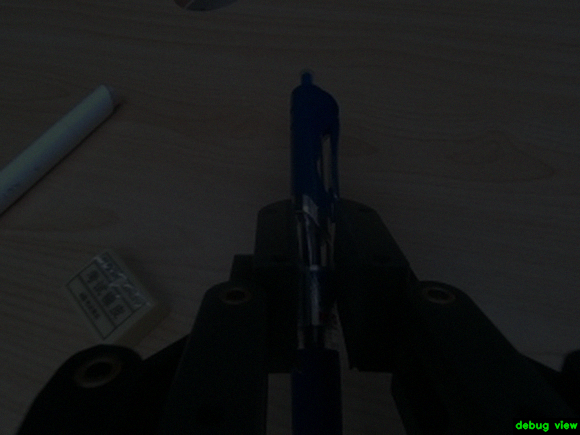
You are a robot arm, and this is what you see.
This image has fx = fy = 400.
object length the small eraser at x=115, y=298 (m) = 0.032
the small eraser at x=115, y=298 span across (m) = 0.022
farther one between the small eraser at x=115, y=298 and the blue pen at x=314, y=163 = small eraser
